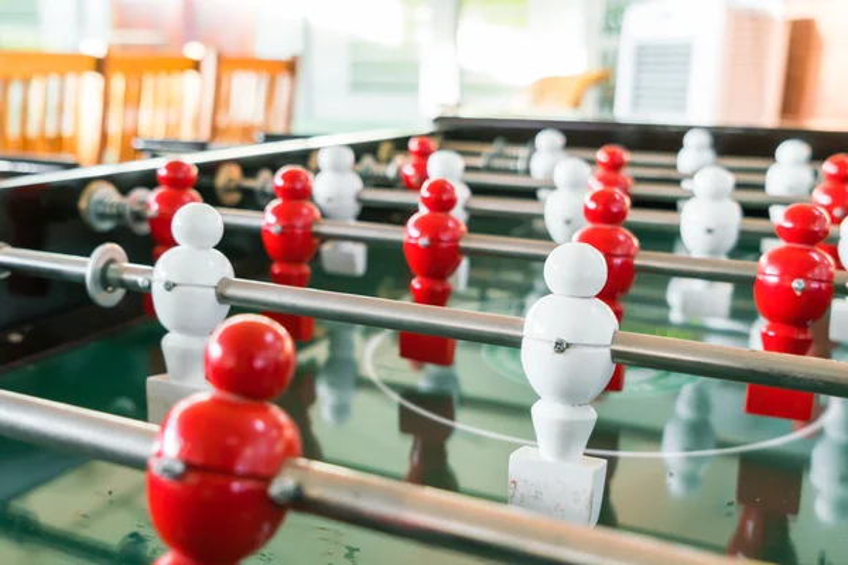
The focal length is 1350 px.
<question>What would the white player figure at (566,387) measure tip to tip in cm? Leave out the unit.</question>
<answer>10.6</answer>
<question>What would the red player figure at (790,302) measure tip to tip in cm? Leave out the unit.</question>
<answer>10.0</answer>
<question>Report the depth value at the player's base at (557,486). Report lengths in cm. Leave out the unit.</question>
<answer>53.1</answer>
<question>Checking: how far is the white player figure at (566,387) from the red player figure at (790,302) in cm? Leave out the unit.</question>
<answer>15.8</answer>
